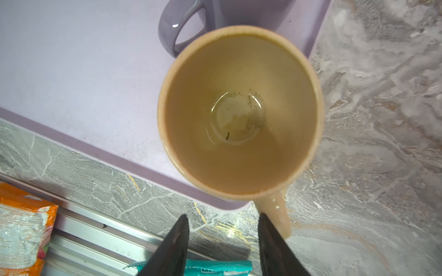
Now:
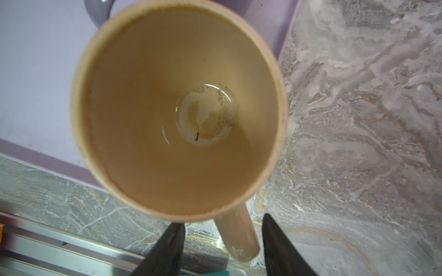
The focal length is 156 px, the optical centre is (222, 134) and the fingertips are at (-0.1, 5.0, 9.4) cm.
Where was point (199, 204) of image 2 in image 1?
[244, 188]
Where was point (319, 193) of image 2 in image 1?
[338, 193]
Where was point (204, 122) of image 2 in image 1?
[235, 123]
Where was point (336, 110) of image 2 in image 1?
[356, 116]
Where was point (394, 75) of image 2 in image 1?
[413, 84]
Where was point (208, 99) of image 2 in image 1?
[239, 103]
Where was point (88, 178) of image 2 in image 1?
[132, 168]
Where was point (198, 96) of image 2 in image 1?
[231, 100]
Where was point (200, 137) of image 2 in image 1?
[231, 136]
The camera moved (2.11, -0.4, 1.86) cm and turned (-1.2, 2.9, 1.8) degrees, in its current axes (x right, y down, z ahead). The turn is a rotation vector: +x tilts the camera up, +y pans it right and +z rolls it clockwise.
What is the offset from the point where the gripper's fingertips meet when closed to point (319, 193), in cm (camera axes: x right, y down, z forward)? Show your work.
Same point in image 1: (338, 193)
Lens distortion: small
Without the rotation = (338, 193) rotated by (1.2, -2.9, -1.8) degrees = (327, 184)
Shift in y = 184 - 193 = -9 px, too small to triangulate
Depth: about 16.0 cm
Right of the camera: about 10.0 cm
Down from the camera: about 5.7 cm
From the fingertips = (right, down, depth) - fingertips = (10.0, 5.7, 16.0) - (-0.1, 5.0, 9.4) = (10.1, 0.7, 6.6) cm
If I closed now, would that point be between the fingertips? no
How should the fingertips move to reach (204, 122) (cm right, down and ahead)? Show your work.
Same point in image 1: (235, 123)
Lens distortion: small
Without the rotation = (235, 123) rotated by (1.2, -2.9, -1.8) degrees = (227, 119)
Shift in x = 227 - 204 = 23 px
Pixels from centre = 227 - 222 = 5 px
Depth = (focal length * move right - pixels from centre * move ahead) / shift = (156 * 2.11 - 5 * 1.86) / 23 = (329.16 - 9.3) / 23 = 319.86 / 23 = 13.9 cm
Right of the camera = (x - centre x) * depth / focal length = (204 - 222) * 13.9 / 156 = -1.6 cm
Down from the camera = (y - centre y) * depth / focal length = (122 - 134) * 13.9 / 156 = -1.1 cm
From the fingertips = (right, down, depth) - fingertips = (-1.6, -1.1, 13.9) - (-0.1, 5.0, 9.4) = (-1.5, -6.1, 4.5) cm
If I closed now, would that point be between the fingertips? no
